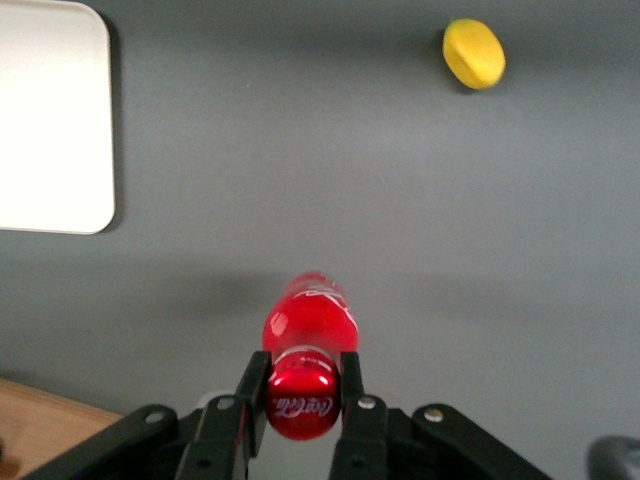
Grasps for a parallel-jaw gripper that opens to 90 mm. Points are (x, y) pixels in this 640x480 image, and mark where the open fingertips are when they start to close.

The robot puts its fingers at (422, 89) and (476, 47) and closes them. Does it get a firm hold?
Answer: No

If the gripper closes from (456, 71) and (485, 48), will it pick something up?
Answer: No

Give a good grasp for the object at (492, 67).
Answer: [[431, 59], [500, 39]]

